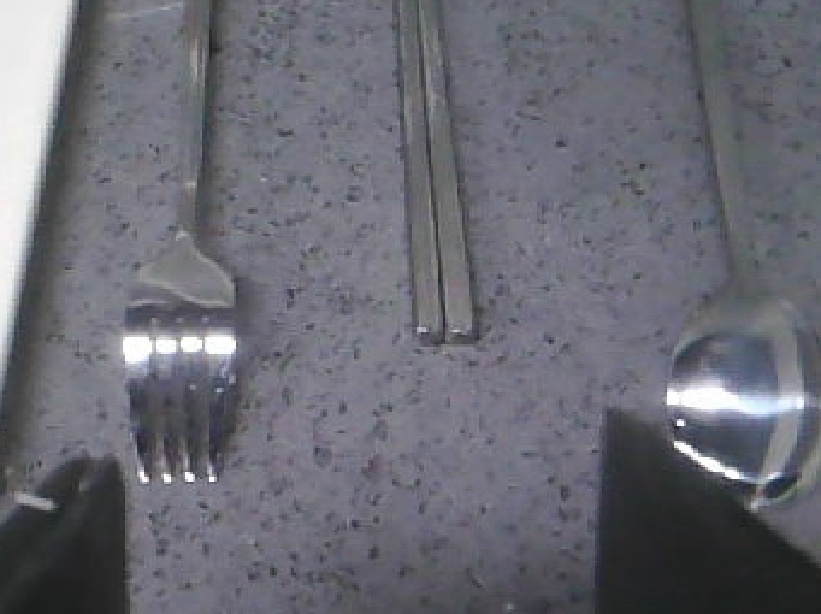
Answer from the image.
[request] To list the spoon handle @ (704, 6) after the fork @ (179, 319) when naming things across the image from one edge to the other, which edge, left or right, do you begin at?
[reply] left
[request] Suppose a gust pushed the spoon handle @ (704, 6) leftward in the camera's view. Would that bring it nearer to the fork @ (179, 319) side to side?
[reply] yes
